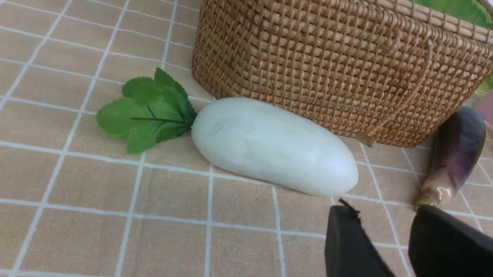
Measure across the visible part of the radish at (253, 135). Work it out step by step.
Physical size ≈ 17.3 cm
Edge pixels: (109, 103), (353, 158)
Size in pixels = √((353 − 109)² + (158 − 103)²) = 250 px
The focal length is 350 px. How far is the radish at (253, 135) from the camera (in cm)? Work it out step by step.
Depth = focal length × physical size / size in pixels = 350 × 17.3 / 250 = 24.2 cm
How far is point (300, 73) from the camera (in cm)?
27.7
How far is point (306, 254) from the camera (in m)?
0.231
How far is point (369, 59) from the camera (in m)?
0.272
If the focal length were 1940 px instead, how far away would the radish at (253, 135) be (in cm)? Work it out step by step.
Depth = focal length × physical size / size in pixels = 1940 × 17.3 / 250 = 134.2 cm
